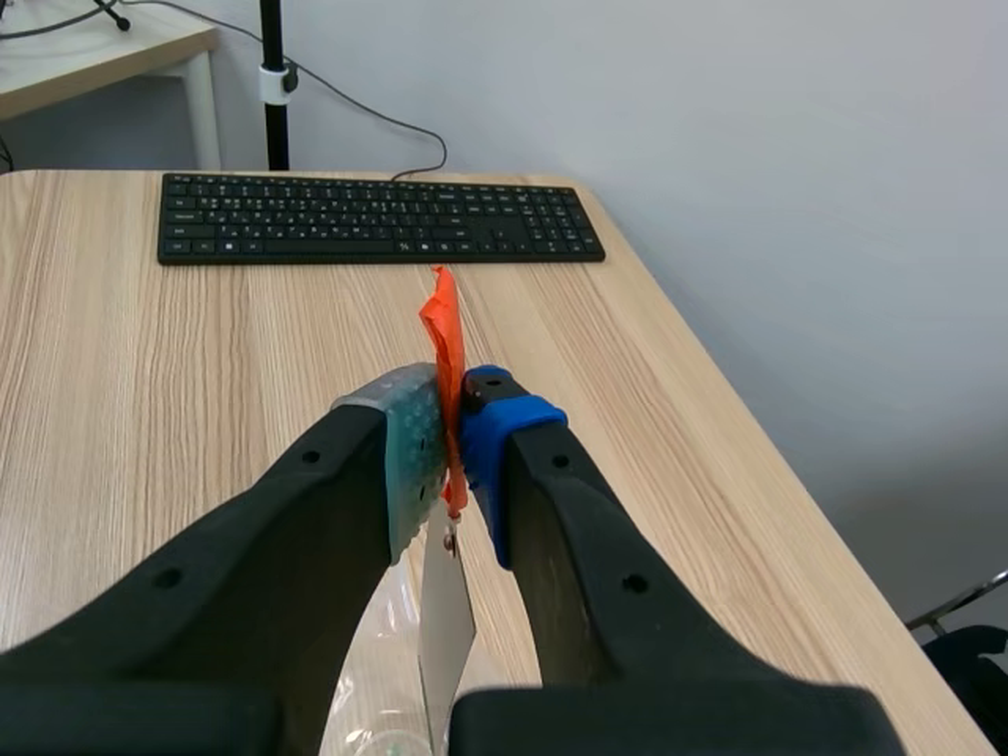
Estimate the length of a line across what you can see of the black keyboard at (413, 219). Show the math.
Real span ≈ 41.1 cm
Opposite edges: (159, 219), (589, 219)
Apparent span = 589 - 159 = 430 px
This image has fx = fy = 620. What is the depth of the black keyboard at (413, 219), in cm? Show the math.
Distance = focal length · real span / apparent span = 620 · 41.1 / 430 = 59.3 cm
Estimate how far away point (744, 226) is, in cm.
70.7
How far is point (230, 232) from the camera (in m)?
0.53
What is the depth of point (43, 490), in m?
0.36
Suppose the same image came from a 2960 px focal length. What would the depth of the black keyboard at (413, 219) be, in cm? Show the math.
Distance = focal length · real span / apparent span = 2960 · 41.1 / 430 = 282.9 cm
